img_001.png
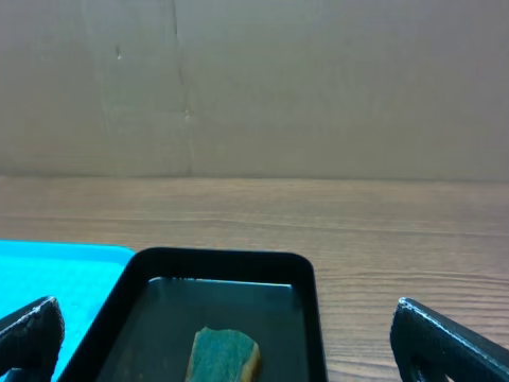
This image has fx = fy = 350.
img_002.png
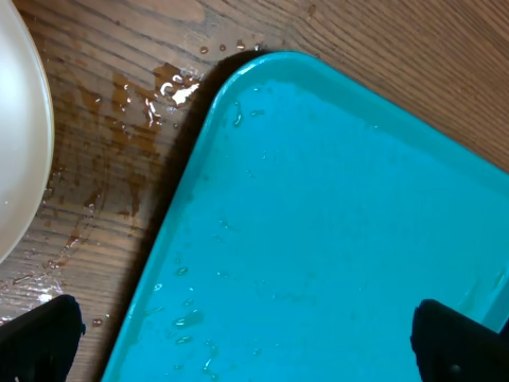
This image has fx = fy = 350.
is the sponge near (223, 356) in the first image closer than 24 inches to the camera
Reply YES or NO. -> YES
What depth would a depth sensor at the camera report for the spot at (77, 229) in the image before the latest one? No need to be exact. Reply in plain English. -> Measured from the camera, the spot at (77, 229) in the image before the latest one is 19 inches away.
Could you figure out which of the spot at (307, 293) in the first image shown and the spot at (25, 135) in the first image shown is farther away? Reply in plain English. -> Of the two, the spot at (307, 293) in the first image shown and the spot at (25, 135) in the first image shown, the farther is the spot at (25, 135) in the first image shown.
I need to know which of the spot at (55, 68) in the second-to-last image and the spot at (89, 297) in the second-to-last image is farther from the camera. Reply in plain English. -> Between the spot at (55, 68) in the second-to-last image and the spot at (89, 297) in the second-to-last image, the object deeper in the scene is the spot at (55, 68) in the second-to-last image.
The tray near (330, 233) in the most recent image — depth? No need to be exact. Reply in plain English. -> The camera sees the tray near (330, 233) in the most recent image at a depth of 10 inches.
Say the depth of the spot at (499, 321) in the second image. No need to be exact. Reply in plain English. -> Measured from the camera, the spot at (499, 321) in the second image is 15 inches away.
